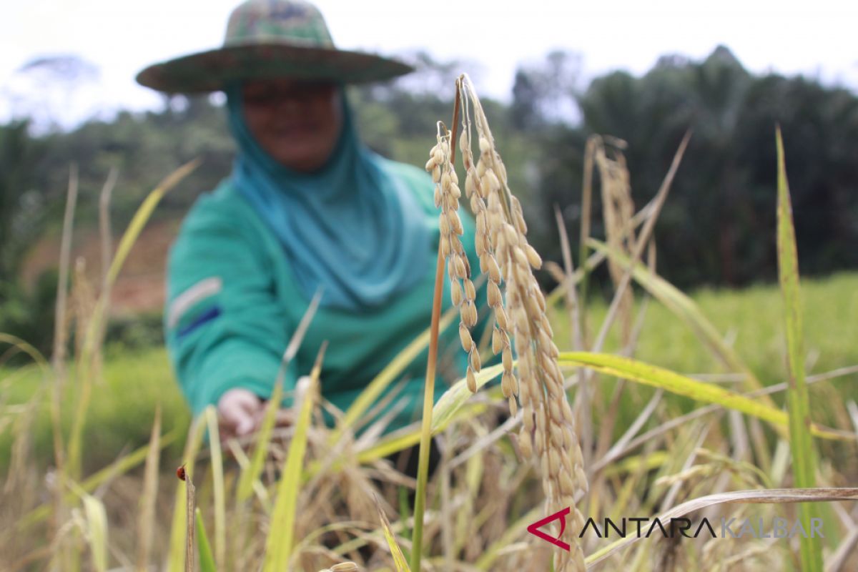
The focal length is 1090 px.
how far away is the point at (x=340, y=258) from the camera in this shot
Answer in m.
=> 2.1 meters
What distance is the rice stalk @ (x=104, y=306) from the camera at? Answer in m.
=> 1.4 meters
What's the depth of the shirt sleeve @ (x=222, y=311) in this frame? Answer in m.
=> 1.9 meters
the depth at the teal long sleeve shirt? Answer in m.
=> 2.0 meters
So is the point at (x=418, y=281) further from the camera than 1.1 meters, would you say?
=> yes
